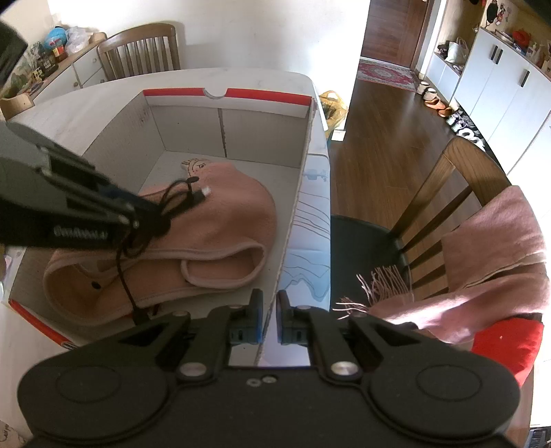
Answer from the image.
(1) Say which is more distant from the camera: the surface at <439, 148> or the pink scarf at pixel <482, 261>.
a. the pink scarf at pixel <482, 261>
b. the surface at <439, 148>
Solution: b
(2) Is the distance from the camera to the surface at <212, 175> smaller than the distance from the camera to the surface at <92, 117>?
a. No
b. Yes
Solution: b
(3) What's the spatial distance between the pink fleece hat at pixel <227, 220> and the pink scarf at pixel <482, 261>?
a. 29.0 inches
b. 15.9 inches
c. 52.8 inches
Solution: b
(4) Tell me if the pink fleece hat at pixel <227, 220> is farther away than the surface at <236, 87>.
a. No
b. Yes
Solution: a
